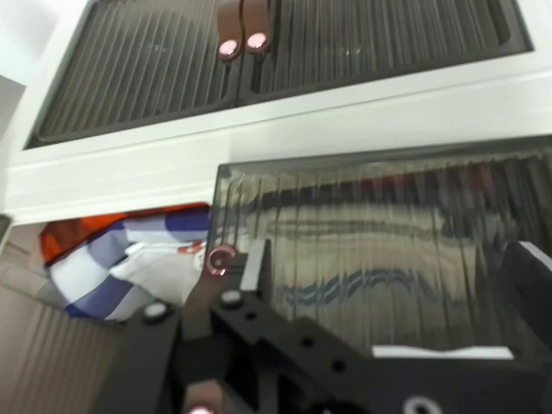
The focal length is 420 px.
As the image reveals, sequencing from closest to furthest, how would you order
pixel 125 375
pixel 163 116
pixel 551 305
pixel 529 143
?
pixel 125 375 < pixel 551 305 < pixel 529 143 < pixel 163 116

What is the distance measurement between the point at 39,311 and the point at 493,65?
1.406ft

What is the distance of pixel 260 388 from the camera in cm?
10.1

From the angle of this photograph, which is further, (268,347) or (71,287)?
(71,287)

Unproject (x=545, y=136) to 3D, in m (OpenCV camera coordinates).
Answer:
(0.145, -0.038, 0.217)

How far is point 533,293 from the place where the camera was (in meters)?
0.135

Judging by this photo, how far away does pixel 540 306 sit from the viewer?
0.131 meters

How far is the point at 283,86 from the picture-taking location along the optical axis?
0.310 m

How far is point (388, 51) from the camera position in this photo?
0.292m

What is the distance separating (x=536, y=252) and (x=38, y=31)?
61.9 cm

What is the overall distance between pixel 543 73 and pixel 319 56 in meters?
0.150

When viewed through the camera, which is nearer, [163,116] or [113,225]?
[163,116]

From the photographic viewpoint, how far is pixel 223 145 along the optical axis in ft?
0.966

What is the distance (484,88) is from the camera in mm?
240

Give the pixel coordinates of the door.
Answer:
(375, 229)

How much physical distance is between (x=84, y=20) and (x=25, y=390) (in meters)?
0.373

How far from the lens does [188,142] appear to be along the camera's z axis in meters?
0.307

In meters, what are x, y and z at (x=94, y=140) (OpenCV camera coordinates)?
(-0.144, -0.053, 0.349)
